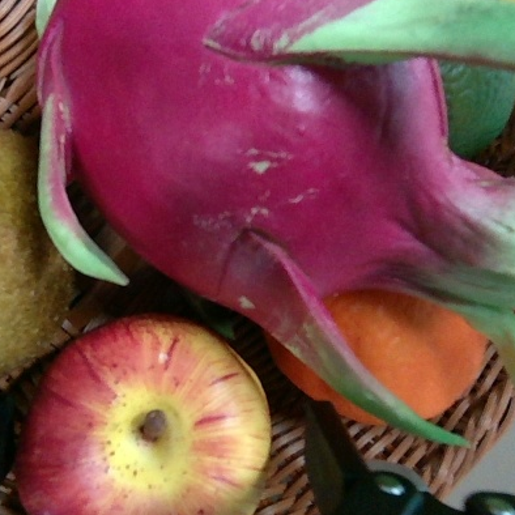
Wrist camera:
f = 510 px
Q: If the picture were mirrored vertically, on which side of the orange at 416,344 would the apple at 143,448 show up, right or left?
A: left
Q: Tallying items from right to left across the image, does the orange at 416,344 get tallied before the apple?
A: yes
Q: If y increases upward from the bottom of the image, is the y of the apple minus the y of the orange at 416,344 positive or negative?
A: negative
